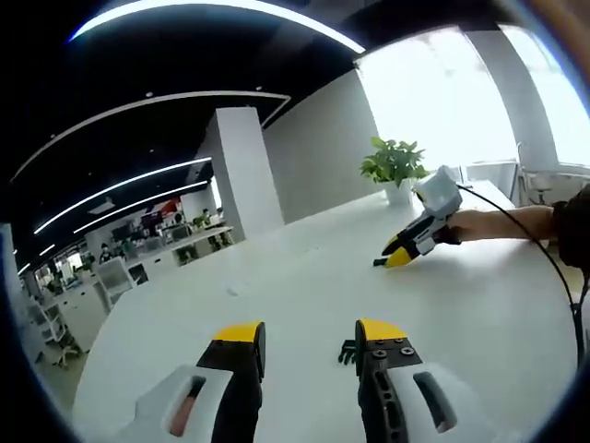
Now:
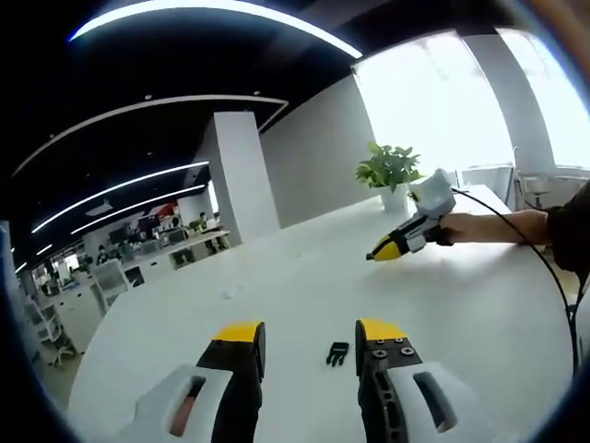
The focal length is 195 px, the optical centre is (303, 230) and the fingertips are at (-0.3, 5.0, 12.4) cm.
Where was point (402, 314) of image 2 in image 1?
[410, 314]
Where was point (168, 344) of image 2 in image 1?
[173, 343]
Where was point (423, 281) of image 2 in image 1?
[431, 281]
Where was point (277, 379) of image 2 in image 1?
[279, 378]
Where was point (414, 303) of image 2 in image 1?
[422, 302]
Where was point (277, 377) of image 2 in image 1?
[279, 377]
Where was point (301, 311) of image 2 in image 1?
[308, 308]
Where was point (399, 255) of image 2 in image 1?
[409, 259]
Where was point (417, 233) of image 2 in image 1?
[425, 235]
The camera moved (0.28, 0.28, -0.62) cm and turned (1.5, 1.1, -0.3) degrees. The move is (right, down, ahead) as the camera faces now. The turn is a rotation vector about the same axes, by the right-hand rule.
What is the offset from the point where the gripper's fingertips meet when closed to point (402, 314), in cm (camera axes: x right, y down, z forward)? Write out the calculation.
In image 1: (410, 314)
Lens distortion: too large to triangulate
Depth ≈ 20.2 cm
Right of the camera ≈ 12.3 cm
Down from the camera ≈ 10.3 cm
Offset = (right, down, depth) - fingertips = (12.3, 10.3, 20.2) - (-0.3, 5.0, 12.4) = (12.6, 5.3, 7.8) cm
Between the fingers? no
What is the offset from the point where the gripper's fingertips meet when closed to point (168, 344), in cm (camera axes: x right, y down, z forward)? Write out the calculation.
In image 1: (173, 343)
Lens distortion: too large to triangulate
Depth ≈ 20.9 cm
Right of the camera ≈ -21.0 cm
Down from the camera ≈ 17.8 cm
Offset = (right, down, depth) - fingertips = (-21.0, 17.8, 20.9) - (-0.3, 5.0, 12.4) = (-20.7, 12.8, 8.5) cm
Between the fingers? no
